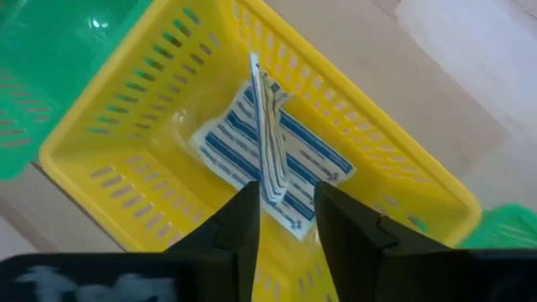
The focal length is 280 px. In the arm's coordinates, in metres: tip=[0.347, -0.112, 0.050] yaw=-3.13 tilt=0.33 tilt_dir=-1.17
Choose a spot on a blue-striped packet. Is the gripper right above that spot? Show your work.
Blue-striped packet: pixel (270, 143)
Going straight down, the gripper lands at: (296, 176)
Gap right in the picture ≈ -0.014 m
Gap up in the picture ≈ 0.020 m
Picture right, in the arm's axes = (cos(yaw), sin(yaw)) = (cos(-3.13), sin(-3.13)) = (-1.000, -0.012)
Picture up, in the arm's axes = (-sin(yaw), cos(yaw)) = (0.012, -1.000)
Move = gap right × picture right + gap up × picture up = -0.014 × (-1.000, -0.012) + 0.020 × (0.012, -1.000) = (0.014, -0.020) m
New position = tip + move = (0.347, -0.112) + (0.014, -0.020) = (0.361, -0.132) m
Distance to move = √(0.014² + (-0.020)²) = 0.024 m
Lined up (within 0.02 m)? 0.024 ≥ 0.02, so no
